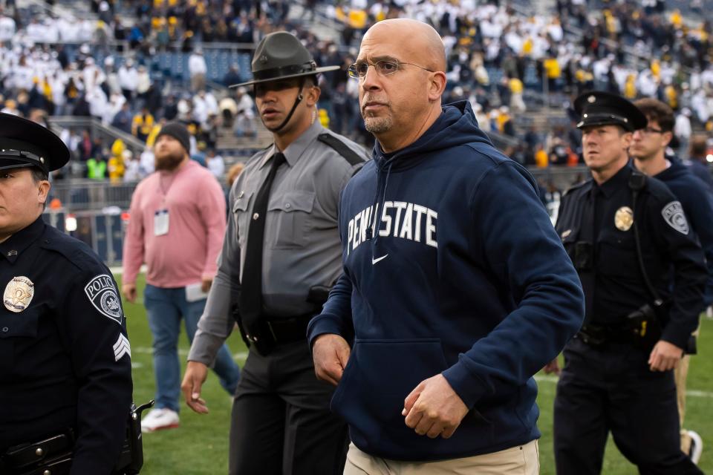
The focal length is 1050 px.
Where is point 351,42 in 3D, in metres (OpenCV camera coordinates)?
(-0.16, -6.49, 34.94)

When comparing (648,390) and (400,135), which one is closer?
(400,135)

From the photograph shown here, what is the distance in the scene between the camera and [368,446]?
287 cm

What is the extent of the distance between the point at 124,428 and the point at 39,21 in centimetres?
2760

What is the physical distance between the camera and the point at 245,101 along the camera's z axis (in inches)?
1113

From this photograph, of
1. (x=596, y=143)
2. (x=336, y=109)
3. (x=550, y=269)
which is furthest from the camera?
(x=336, y=109)

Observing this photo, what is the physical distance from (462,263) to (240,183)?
1.94 m

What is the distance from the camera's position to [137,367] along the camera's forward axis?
955 cm

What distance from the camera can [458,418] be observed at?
2471 millimetres

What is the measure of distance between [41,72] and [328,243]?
73.6 ft

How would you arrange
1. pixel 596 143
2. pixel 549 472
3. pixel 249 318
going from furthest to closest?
pixel 549 472 → pixel 596 143 → pixel 249 318

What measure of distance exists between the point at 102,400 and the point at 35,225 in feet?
1.89

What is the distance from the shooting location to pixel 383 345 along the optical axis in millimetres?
2816

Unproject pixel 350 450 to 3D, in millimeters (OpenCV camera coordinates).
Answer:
(-19, 636, 3125)

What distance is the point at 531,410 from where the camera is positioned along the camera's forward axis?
289 centimetres

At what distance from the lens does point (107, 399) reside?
305cm

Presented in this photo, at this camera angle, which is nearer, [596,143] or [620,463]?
[596,143]

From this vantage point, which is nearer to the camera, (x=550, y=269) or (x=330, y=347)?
(x=550, y=269)

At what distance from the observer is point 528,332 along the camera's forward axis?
253 cm

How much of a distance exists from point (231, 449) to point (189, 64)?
2613 cm

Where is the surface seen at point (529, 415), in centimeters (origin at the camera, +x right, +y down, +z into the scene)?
(47, 48, 286)

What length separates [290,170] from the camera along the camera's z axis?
4.28 meters

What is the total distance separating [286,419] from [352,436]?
1133 mm
